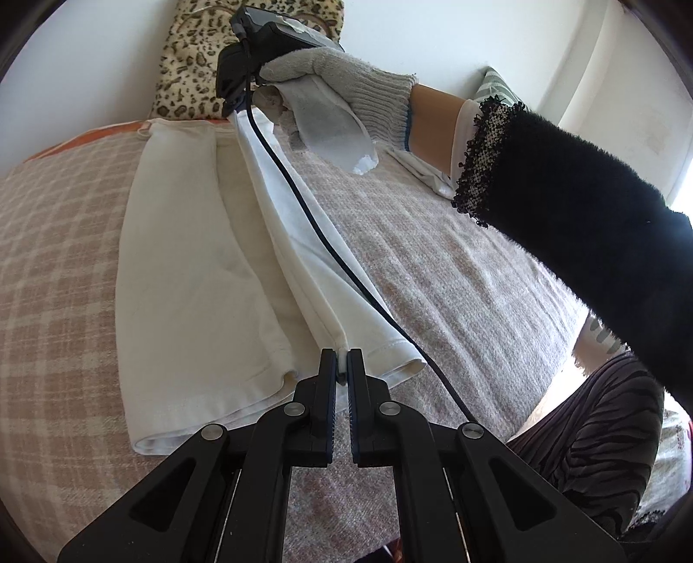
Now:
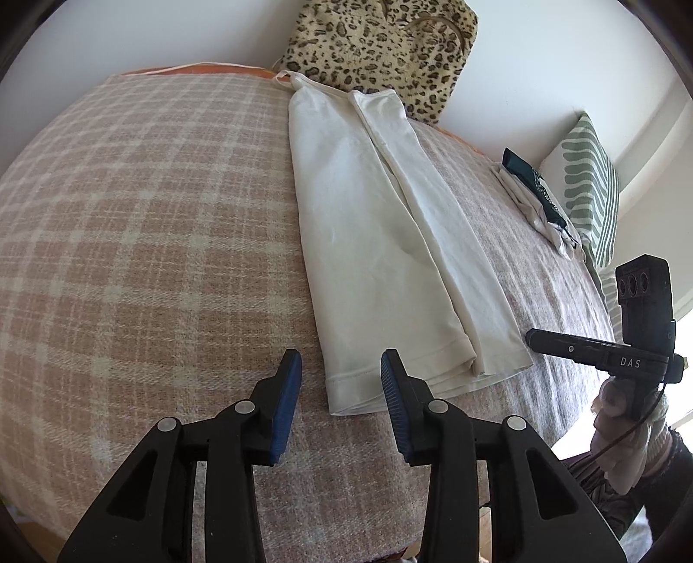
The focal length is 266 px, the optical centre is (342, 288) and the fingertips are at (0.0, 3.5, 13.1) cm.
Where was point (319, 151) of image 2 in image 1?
[148, 198]
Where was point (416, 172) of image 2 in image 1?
[265, 178]
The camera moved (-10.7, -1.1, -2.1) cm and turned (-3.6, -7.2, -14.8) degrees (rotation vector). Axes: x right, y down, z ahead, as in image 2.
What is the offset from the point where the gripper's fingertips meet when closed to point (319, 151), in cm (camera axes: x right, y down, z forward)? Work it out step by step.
In image 1: (148, 198)
Lens distortion: too large to triangulate
Estimated depth ≈ 22.3 cm
Right of the camera ≈ -2.1 cm
Down from the camera ≈ -12.7 cm
From the fingertips = (right, down, depth) - fingertips = (-2.1, -12.7, 22.3) - (0.0, 3.5, 13.1) = (-2.1, -16.2, 9.2) cm
Between the fingers? no
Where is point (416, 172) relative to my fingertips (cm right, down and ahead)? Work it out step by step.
In image 1: (265, 178)
Lens distortion: too large to triangulate
Estimated depth ≈ 27.6 cm
Right of the camera ≈ 8.5 cm
Down from the camera ≈ -13.3 cm
From the fingertips = (right, down, depth) - fingertips = (8.5, -13.3, 27.6) - (0.0, 3.5, 13.1) = (8.5, -16.8, 14.5) cm
Between the fingers? no
